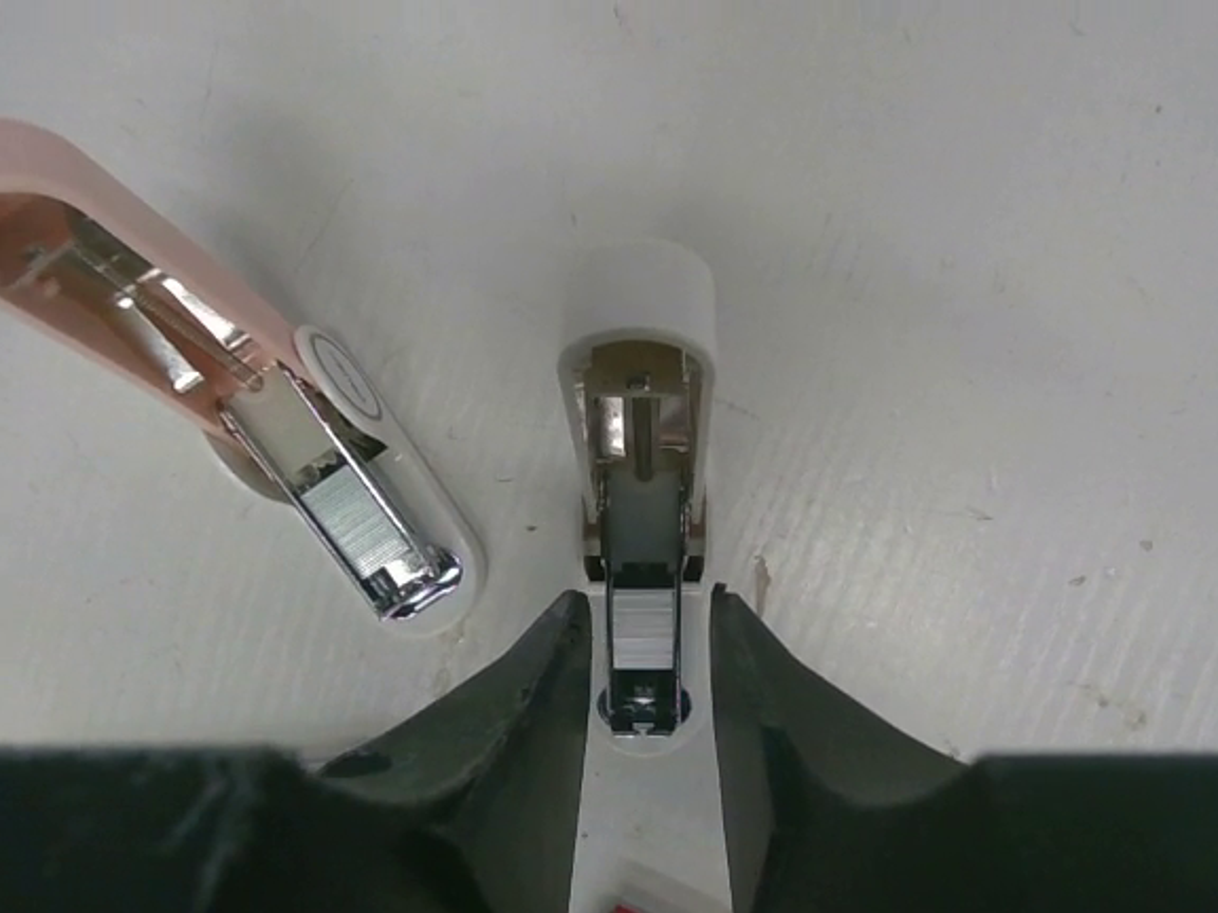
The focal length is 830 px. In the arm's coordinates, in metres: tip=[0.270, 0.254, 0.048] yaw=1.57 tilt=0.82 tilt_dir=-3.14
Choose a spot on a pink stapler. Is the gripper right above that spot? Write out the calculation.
Pink stapler: pixel (79, 258)
Going straight down, the gripper lands at: (651, 599)
Error right in the image ≈ -0.083 m
Error up in the image ≈ 0.056 m
Image right, in the arm's axes = (cos(yaw), sin(yaw)) = (cos(1.57), sin(1.57)) = (0.001, 1.000)
Image up, in the arm's axes = (-sin(yaw), cos(yaw)) = (-1.000, 0.001)
Move = error right * image right + error up * image up = -0.083 * (0.001, 1.000) + 0.056 * (-1.000, 0.001) = (-0.056, -0.083) m
New position = tip + move = (0.270, 0.254) + (-0.056, -0.083) = (0.214, 0.171) m
Length of the move = sqrt((-0.056)^2 + (-0.083)^2) = 0.100 m
Lined up (within 0.02 m)? 0.100 >= 0.02, so no
